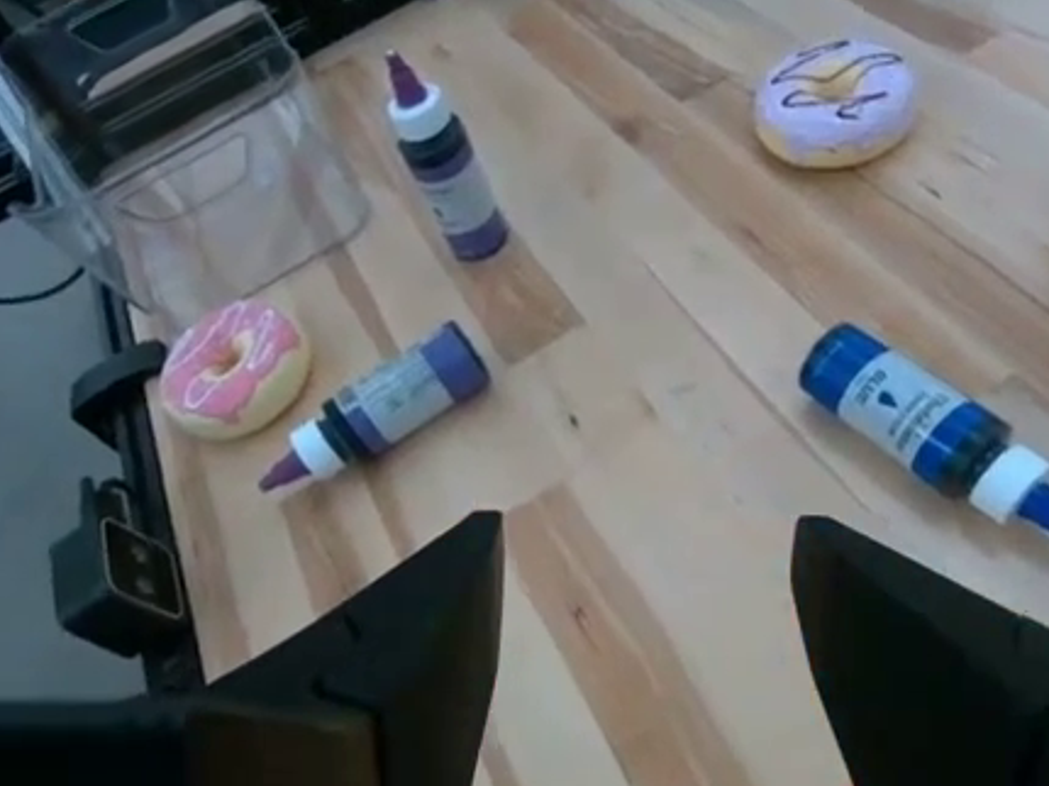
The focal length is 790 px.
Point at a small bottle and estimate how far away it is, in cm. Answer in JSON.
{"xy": [935, 430], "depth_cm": 28.9}
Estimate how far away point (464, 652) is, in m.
0.083
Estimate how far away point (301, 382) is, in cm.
42.1
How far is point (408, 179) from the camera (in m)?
0.514
